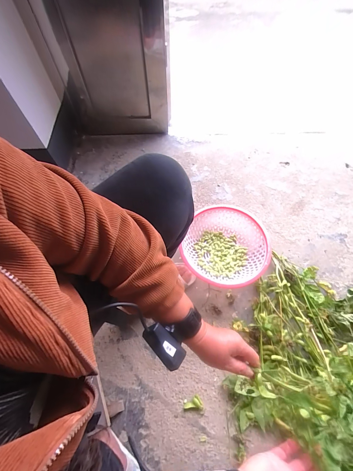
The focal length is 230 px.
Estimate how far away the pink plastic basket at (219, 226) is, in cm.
75.9
